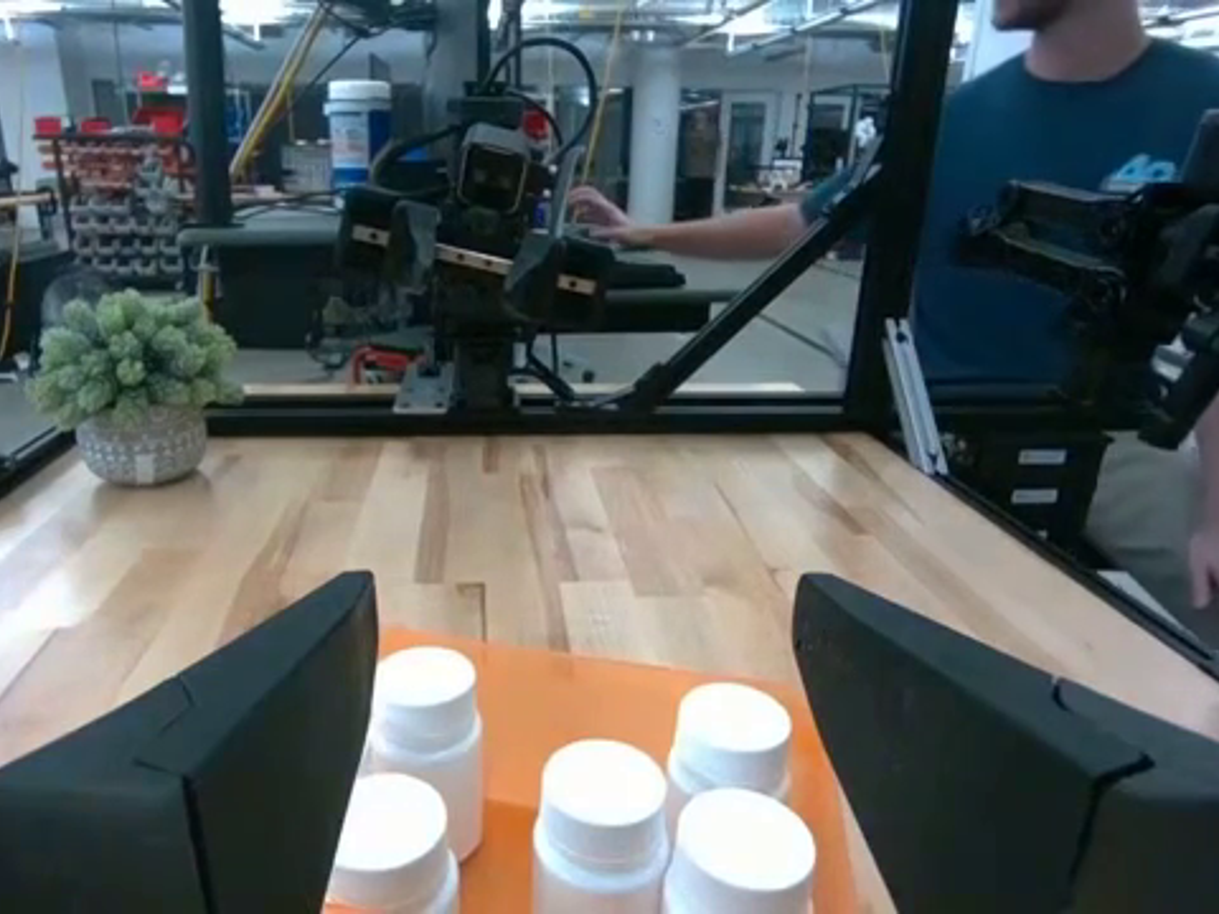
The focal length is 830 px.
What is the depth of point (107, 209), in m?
2.917
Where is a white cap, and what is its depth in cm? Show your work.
Pixel: (747, 854)
Opposite edges: (676, 851), (813, 851)
Apparent size = 813 - 676 = 137 px
True size ≈ 3.5 cm
Distance = focal length * true size / apparent size = 830 * 3.5 / 137 = 21.2 cm
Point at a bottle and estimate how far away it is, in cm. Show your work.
Pixel: (600, 846)
Opposite edges: (534, 826), (664, 826)
Apparent size = 664 - 534 = 130 px
True size ≈ 3.6 cm
Distance = focal length * true size / apparent size = 830 * 3.6 / 130 = 23.0 cm
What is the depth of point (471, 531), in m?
0.455
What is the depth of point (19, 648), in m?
0.358
